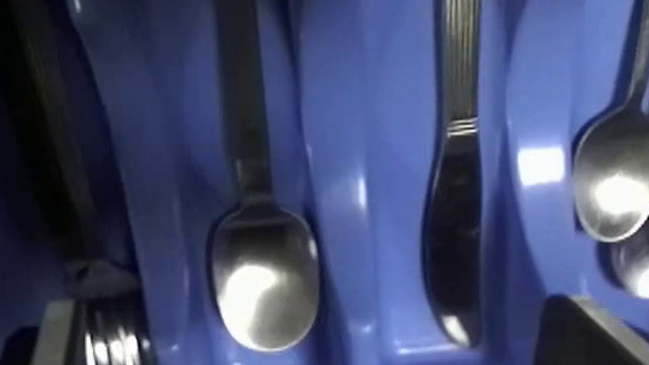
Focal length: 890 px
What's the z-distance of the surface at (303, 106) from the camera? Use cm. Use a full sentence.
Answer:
The camera sees the surface at (303, 106) at a depth of 29.7 cm.
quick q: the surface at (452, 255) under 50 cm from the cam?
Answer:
yes
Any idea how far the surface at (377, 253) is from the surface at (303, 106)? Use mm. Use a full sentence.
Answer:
Between the surface at (377, 253) and the surface at (303, 106), the distance is 70 mm.
